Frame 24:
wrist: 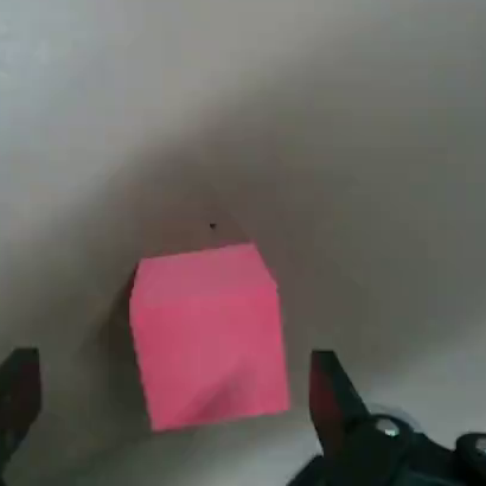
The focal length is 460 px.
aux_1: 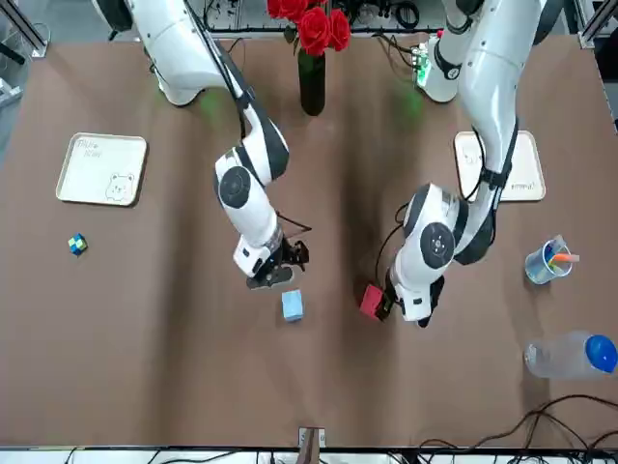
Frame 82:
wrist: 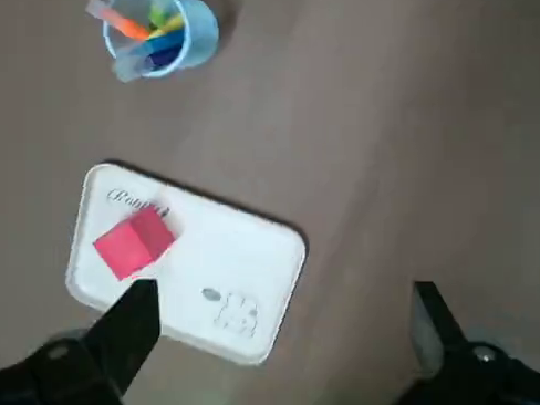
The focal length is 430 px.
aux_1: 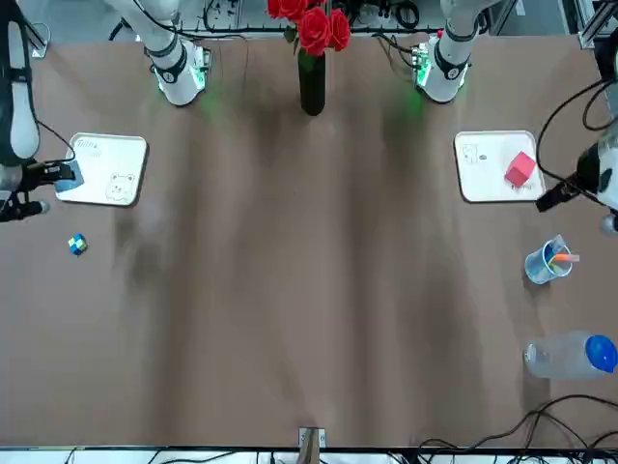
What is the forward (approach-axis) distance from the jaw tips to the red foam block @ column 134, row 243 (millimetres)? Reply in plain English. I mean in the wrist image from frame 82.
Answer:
About 343mm, forward only.
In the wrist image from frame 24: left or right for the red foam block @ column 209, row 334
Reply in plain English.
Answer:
The answer is right.
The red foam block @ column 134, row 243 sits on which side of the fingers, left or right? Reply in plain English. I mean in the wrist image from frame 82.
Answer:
Left, that's it.
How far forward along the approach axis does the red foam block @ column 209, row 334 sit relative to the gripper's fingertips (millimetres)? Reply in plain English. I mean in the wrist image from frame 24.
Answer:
That'd be 32mm.
